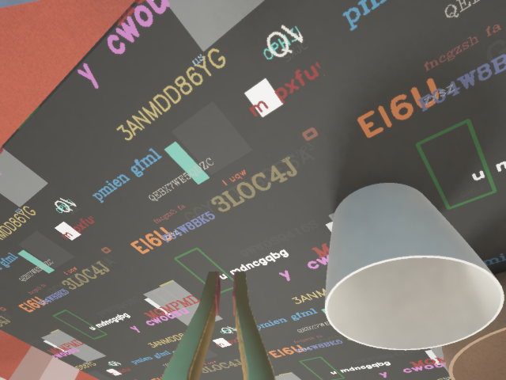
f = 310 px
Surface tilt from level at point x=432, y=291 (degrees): 81 deg
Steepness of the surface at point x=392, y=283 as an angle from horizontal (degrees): 81 deg
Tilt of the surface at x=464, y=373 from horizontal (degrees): 83 deg
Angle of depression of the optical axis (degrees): 52 deg
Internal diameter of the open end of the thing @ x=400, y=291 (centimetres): 10 centimetres
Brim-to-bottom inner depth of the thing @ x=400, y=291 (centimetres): 8 centimetres
